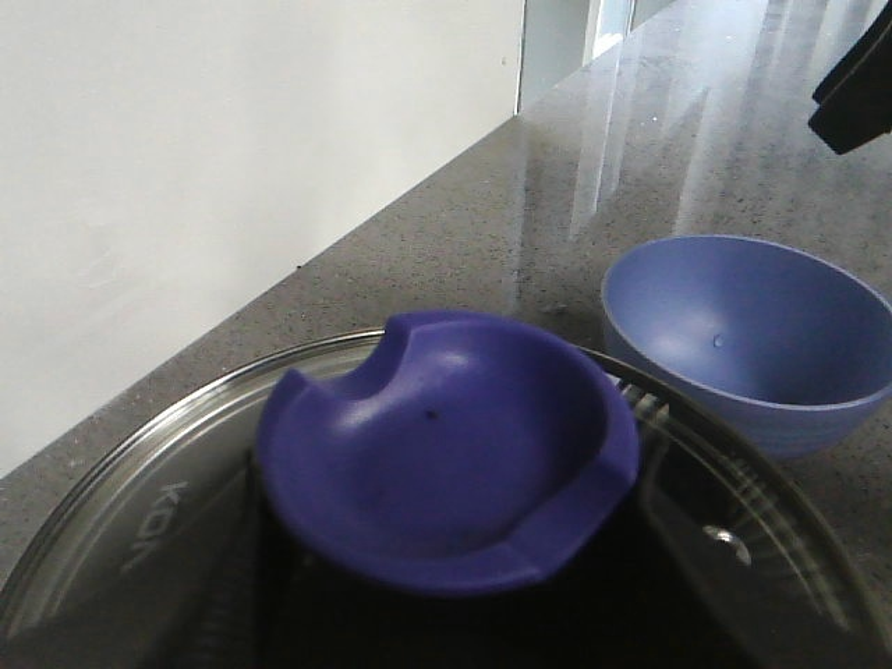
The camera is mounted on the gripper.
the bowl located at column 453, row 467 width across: 5.9 centimetres
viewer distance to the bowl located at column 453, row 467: 11.3 centimetres
